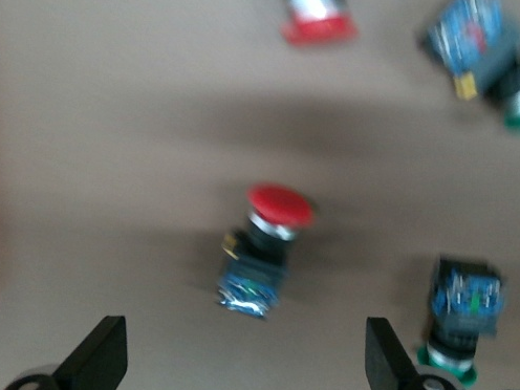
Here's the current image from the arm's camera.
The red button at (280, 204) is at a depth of 24.3 cm.
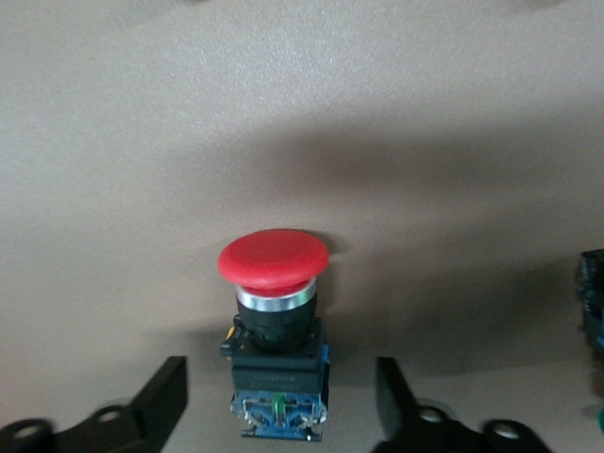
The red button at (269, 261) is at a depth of 12.4 cm.
